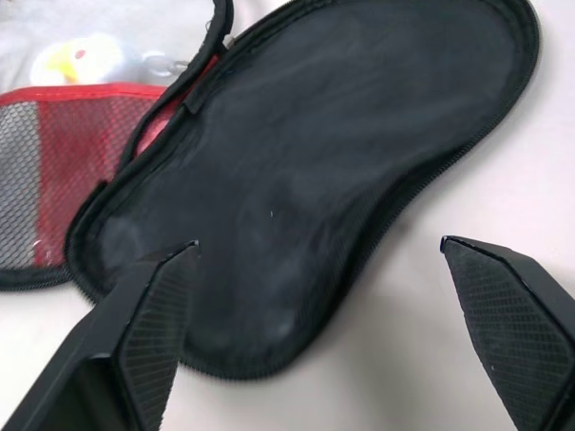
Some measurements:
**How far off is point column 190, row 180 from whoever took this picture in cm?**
About 17.5 centimetres.

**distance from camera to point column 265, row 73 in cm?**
About 19.5 centimetres.

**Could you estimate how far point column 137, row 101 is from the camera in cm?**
About 20.6 centimetres.

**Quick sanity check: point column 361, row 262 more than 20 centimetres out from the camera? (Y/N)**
N.

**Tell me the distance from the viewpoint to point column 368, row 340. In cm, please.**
About 12.7 centimetres.

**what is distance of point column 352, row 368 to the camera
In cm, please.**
About 12.5 centimetres.

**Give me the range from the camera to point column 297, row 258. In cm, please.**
About 13.9 centimetres.

